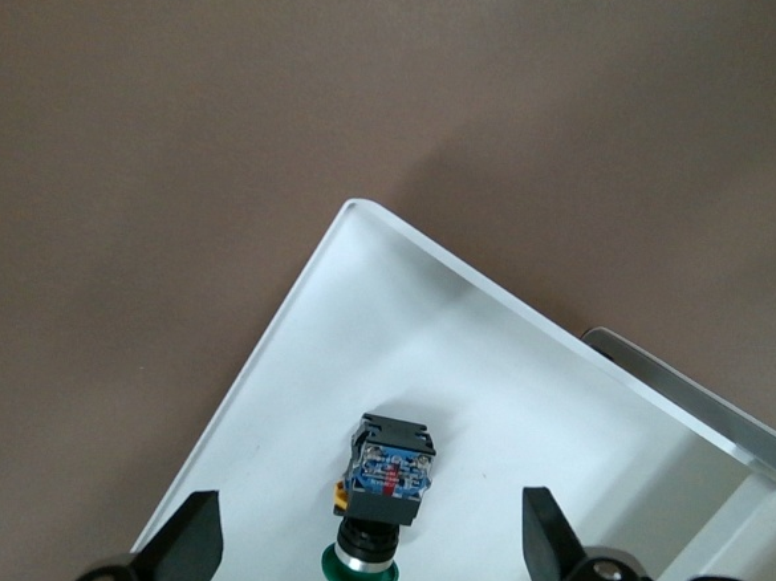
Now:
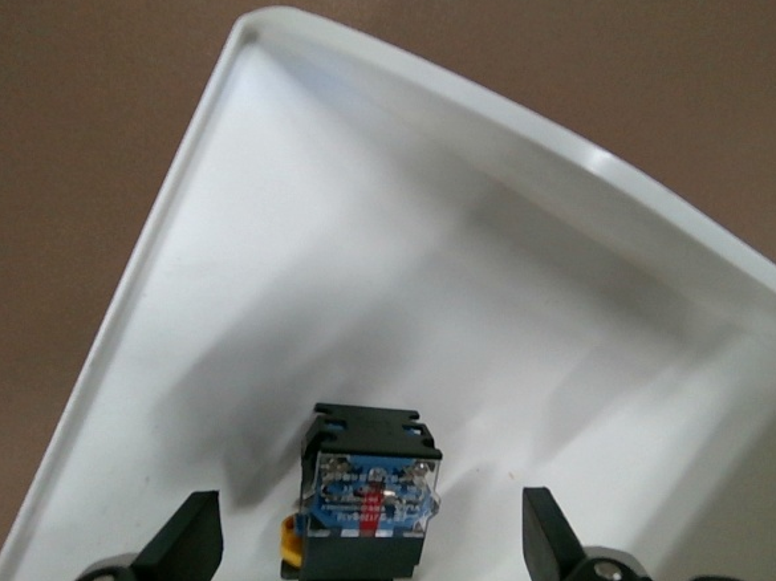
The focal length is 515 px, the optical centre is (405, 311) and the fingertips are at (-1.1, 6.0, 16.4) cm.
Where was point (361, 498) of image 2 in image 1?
[386, 472]
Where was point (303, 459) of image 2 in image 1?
[353, 445]
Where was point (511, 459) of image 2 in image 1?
[485, 464]
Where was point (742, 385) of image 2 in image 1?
[649, 435]
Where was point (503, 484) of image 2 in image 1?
[477, 479]
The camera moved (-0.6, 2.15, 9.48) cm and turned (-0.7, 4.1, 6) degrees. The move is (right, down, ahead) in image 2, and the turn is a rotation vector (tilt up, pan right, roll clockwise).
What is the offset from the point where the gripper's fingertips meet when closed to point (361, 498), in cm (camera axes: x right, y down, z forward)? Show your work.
In image 1: (386, 472)
Lens distortion: small
Corrected for the turn = (386, 472) rotated by (0.7, -4.1, -6) degrees = (366, 469)
Disparity in y = 469 − 498 = -29 px
Pixels from centre = 469 − 311 = 158 px
Depth = (focal length × move down − pixels from centre × move ahead) ÷ disparity = (515 × 2.15 − 158 × 9.48) ÷ (-29) = (1107.25 − 1497.84) ÷ (-29) = -390.59 ÷ (-29) = 13.5 cm
Right of the camera = (x − centre x) × depth ÷ focal length = (361 − 405) × 13.5 ÷ 515 = -1.2 cm
Down from the camera = (y − centre y) × depth ÷ focal length = (498 − 311) × 13.5 ÷ 515 = 4.9 cm
From the fingertips = (right, down, depth) − fingertips = (-1.2, 4.9, 13.5) − (-1.1, 6.0, 16.4) = (-0.1, -1.1, -2.9) cm
If I closed now, would that point be between the fingertips? maybe
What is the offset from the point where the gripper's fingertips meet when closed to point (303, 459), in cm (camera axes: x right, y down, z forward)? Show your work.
In image 1: (353, 445)
Lens distortion: small
Corrected for the turn = (353, 445) rotated by (0.7, -4.1, -6) degrees = (330, 446)
Disparity in x = 330 − 303 = 27 px
Pixels from centre = 330 − 405 = -75 px
Depth = (focal length × move right − pixels from centre × move ahead) ÷ disparity = (515 × (-0.6) − (-75) × 9.48) ÷ 27 = (-309 − (-711)) ÷ 27 = 402 ÷ 27 = 14.9 cm
Right of the camera = (x − centre x) × depth ÷ focal length = (303 − 405) × 14.9 ÷ 515 = -3.0 cm
Down from the camera = (y − centre y) × depth ÷ focal length = (459 − 311) × 14.9 ÷ 515 = 4.3 cm
From the fingertips = (right, down, depth) − fingertips = (-3.0, 4.3, 14.9) − (-1.1, 6.0, 16.4) = (-1.9, -1.7, -1.5) cm
If I closed now, would that point be between the fingertips? no
